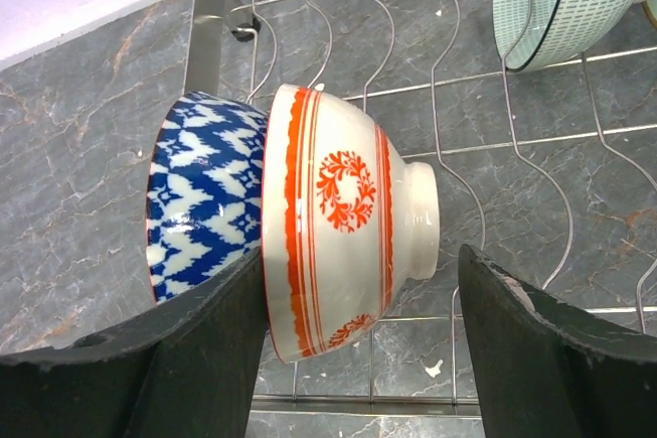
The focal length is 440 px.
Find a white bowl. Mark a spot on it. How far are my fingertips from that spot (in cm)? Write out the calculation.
Where the fingertips would meet: at (363, 256), depth ≈ 14.9 cm
White bowl: at (348, 200), depth ≈ 13.9 cm
Forward = object depth - fingertip depth = 13.9 - 14.9 = -1.0 cm
Right of the fingertips ≈ -0.5 cm
Down from the fingertips ≈ -1.9 cm
Straight-line distance = √(forward² + right² + down²) = √((-1.0)² + (-0.5)² + (-1.9)²) = 2.2 cm
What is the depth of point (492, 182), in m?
0.257
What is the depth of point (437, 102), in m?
0.283
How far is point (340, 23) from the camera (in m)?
0.326
